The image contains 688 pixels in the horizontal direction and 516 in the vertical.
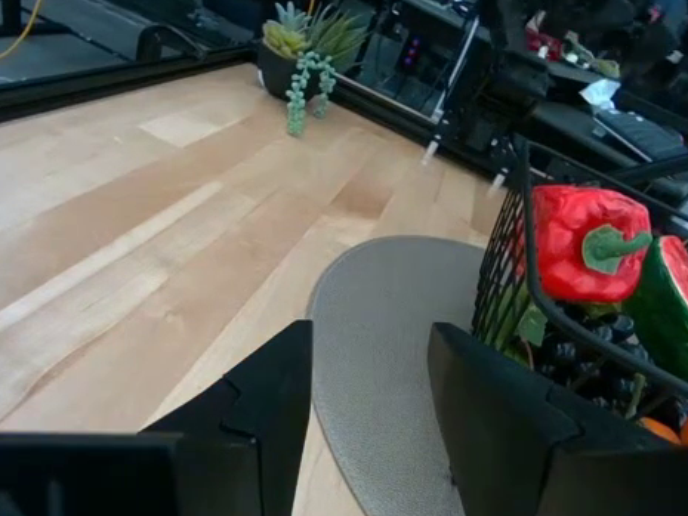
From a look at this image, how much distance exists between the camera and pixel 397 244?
0.457m

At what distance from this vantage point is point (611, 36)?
0.492 metres

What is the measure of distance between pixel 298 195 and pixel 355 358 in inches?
7.89

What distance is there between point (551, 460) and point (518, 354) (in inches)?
10.14

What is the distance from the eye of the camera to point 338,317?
340 mm

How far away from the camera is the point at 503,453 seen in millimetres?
70

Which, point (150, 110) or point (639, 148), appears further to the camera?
point (639, 148)

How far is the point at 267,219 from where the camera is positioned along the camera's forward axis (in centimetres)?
40.8

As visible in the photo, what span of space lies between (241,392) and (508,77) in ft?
2.218

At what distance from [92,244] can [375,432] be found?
212mm

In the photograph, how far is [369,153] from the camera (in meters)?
0.628

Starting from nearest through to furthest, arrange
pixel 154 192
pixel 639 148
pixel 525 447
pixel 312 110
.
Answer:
pixel 525 447 < pixel 154 192 < pixel 312 110 < pixel 639 148

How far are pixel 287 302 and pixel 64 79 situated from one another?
297 mm

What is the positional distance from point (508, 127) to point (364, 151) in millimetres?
237

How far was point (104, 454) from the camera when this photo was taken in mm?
34

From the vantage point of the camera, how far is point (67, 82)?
42.1cm

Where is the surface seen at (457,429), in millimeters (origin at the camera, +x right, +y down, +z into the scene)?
(21, 31, 88)

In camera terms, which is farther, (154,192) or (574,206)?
(154,192)

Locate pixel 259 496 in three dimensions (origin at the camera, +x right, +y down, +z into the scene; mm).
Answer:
(-11, 30, 60)

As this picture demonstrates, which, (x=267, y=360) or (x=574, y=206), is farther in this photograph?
(x=574, y=206)

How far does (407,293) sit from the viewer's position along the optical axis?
398 mm

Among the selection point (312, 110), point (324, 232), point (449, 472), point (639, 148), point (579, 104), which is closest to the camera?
point (449, 472)

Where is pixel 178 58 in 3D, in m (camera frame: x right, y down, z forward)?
(-0.207, -0.249, 0.589)
